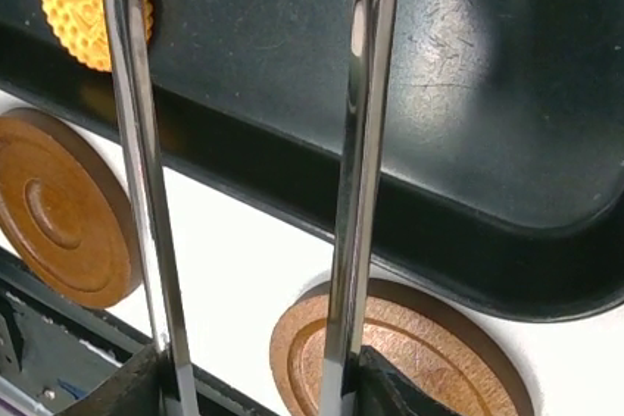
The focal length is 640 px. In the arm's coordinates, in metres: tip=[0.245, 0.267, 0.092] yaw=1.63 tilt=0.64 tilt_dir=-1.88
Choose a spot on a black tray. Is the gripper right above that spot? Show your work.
Black tray: pixel (604, 47)
Spot straight below the gripper: (389, 221)
Gap right in the image ≈ 0.041 m
Gap up in the image ≈ 0.058 m
Image right, in the arm's axes = (cos(yaw), sin(yaw)) = (cos(1.63), sin(1.63)) = (-0.059, 0.998)
Image up, in the arm's axes = (-sin(yaw), cos(yaw)) = (-0.998, -0.059)
Move = gap right × image right + gap up × image up = 0.041 × (-0.059, 0.998) + 0.058 × (-0.998, -0.059) = (-0.060, 0.037) m
Target = tip + move = (0.245, 0.267) + (-0.060, 0.037) = (0.185, 0.304) m
Distance to move = √((-0.060)² + 0.037²) = 0.070 m
Lined up (within 0.02 m)? 0.070 ≥ 0.02, so no
